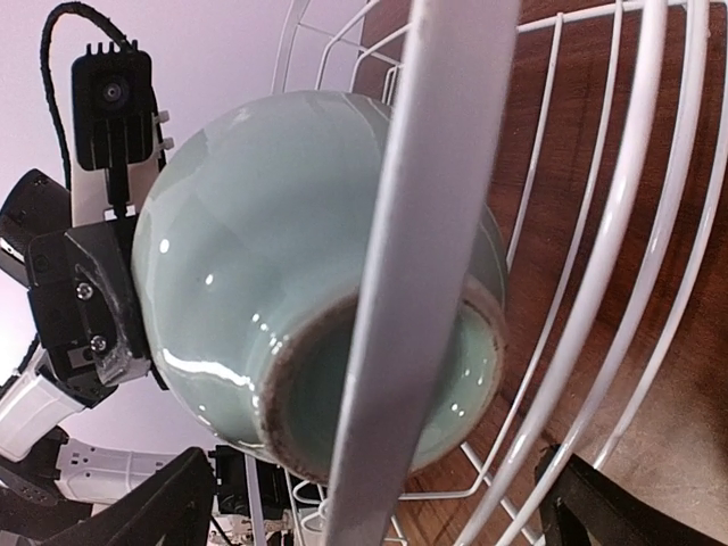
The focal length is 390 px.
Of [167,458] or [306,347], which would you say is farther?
[167,458]

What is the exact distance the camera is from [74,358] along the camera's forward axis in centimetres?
13.8

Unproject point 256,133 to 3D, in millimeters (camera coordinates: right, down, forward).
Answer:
(-23, -28, 73)

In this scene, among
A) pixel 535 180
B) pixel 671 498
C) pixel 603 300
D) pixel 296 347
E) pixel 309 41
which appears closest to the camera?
pixel 296 347

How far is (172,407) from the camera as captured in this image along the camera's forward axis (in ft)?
1.82

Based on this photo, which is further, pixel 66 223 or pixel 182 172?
pixel 66 223

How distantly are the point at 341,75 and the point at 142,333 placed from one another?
0.53 meters

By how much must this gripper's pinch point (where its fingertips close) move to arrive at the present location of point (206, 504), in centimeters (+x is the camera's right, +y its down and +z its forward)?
(-4.6, 1.0, -0.6)

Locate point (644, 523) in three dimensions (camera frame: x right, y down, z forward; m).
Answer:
(0.052, 0.048, 0.049)

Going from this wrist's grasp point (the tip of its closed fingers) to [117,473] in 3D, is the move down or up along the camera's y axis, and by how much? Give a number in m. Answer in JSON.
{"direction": "down", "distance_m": 0.168}

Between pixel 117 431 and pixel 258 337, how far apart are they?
0.68 meters

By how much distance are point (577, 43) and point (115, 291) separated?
0.673 ft

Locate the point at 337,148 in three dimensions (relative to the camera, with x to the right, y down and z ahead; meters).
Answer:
(-0.006, -0.024, 0.072)

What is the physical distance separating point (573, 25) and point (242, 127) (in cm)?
16.3

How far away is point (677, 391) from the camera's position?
0.315 feet

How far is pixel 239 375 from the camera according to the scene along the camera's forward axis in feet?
0.22

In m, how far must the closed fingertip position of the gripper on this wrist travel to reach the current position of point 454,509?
0.16

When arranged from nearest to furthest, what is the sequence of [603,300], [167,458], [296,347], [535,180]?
[296,347]
[603,300]
[535,180]
[167,458]

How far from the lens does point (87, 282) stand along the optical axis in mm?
118

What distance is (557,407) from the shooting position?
5.71 inches

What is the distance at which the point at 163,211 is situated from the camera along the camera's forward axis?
0.251 ft

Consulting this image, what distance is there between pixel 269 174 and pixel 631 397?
0.444 ft

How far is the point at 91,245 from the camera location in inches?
4.33

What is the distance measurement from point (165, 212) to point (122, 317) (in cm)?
3.2

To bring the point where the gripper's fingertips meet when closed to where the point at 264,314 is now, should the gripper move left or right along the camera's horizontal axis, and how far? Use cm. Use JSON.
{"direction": "left", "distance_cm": 2.0}

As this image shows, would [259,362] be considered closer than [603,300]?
Yes

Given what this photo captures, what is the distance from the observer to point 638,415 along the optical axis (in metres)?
0.11
